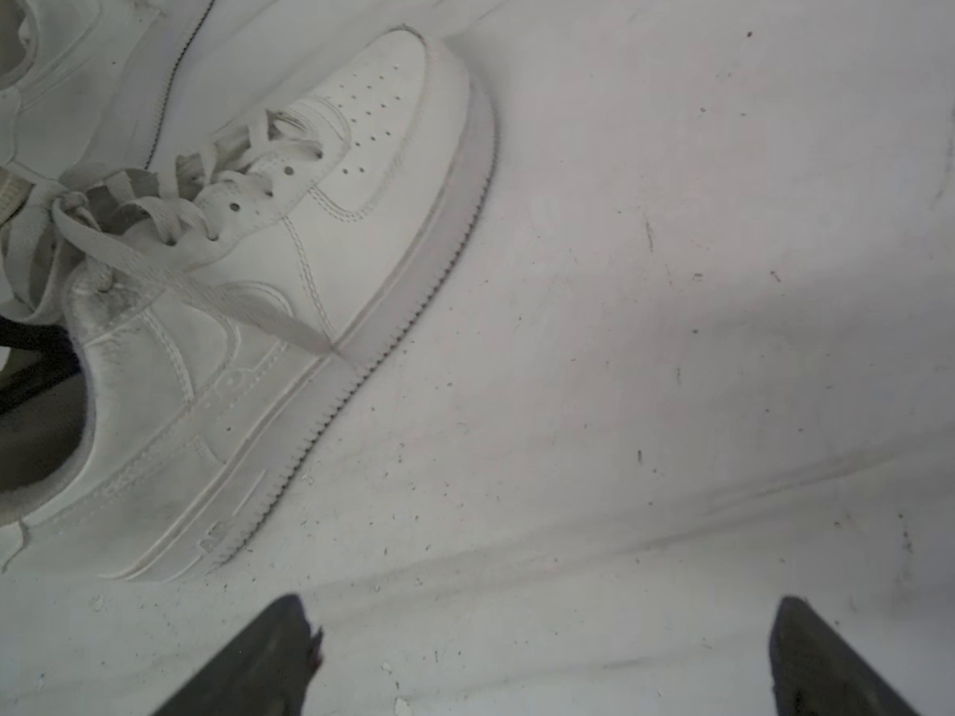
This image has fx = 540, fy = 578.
does the gripper need to shift right to line up with the shoe at (288, 304)
Answer:
No
Advance the TCP 30 cm along its approach direction: would it remain short of the shoe at (288, 304)?
Answer:
No
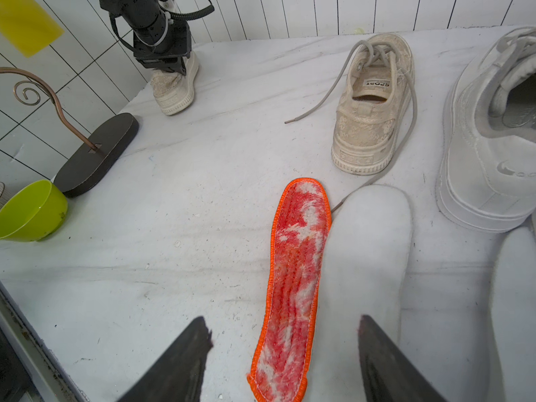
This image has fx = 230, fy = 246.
does the gripper need to shift right to line up with the white tag at (378, 83)
Answer:
Yes
Advance the TCP 20 cm along its approach direction: would it remain short of the white tag at (378, 83)?
Answer:
Yes
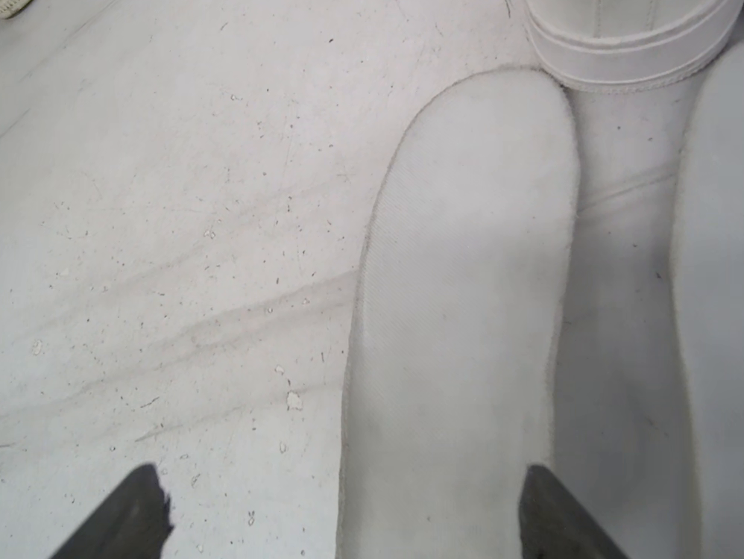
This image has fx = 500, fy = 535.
does the gripper need to shift right to line up with the white insole at (464, 263)
Answer:
Yes
Advance the TCP 20 cm along its approach direction: would it remain short of the white insole at (464, 263)?
Answer:
No
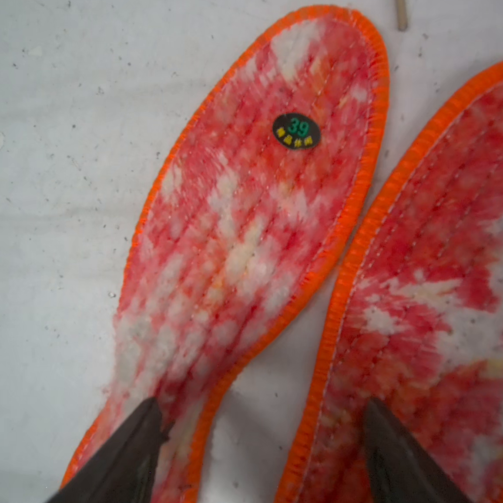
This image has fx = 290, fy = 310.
does the gripper need to shift right to line up with the small dark size sticker at (296, 129)
Answer:
Yes
Advance the TCP 3 cm along its approach direction: would it remain short of the small dark size sticker at (296, 129)?
Answer:
Yes
